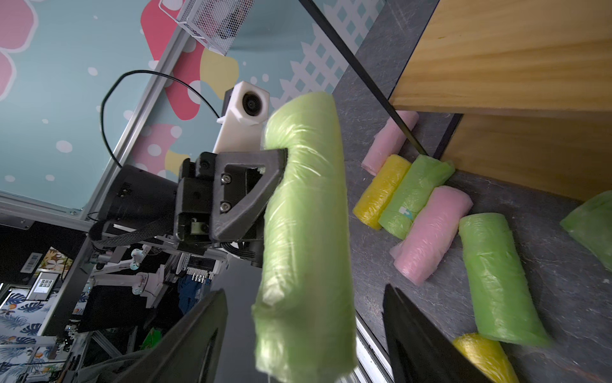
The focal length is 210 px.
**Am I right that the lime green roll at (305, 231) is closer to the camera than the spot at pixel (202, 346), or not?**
No.

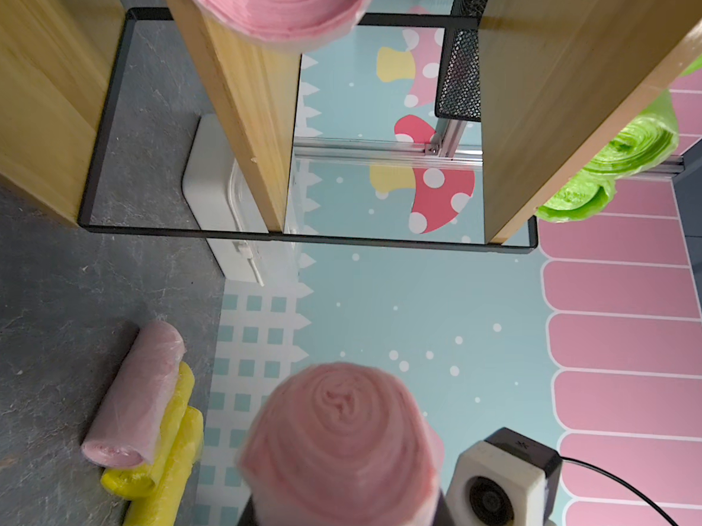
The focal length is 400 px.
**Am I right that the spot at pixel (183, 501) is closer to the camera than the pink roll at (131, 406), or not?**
No.

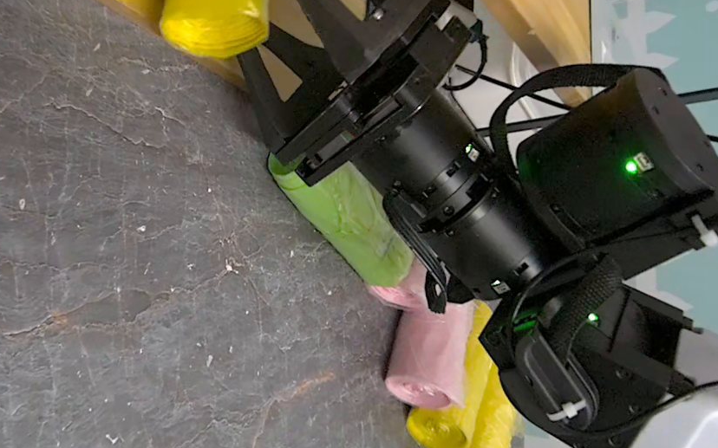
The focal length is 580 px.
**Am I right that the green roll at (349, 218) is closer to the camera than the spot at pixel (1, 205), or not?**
No.

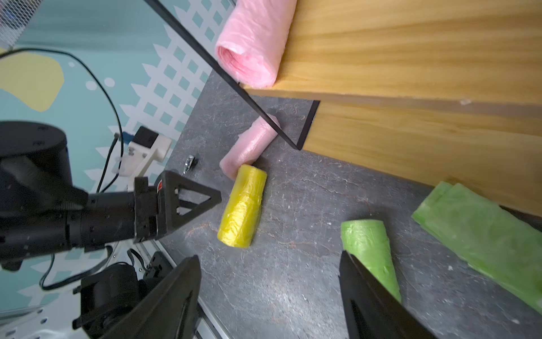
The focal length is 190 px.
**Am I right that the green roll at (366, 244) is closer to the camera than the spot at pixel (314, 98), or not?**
No.

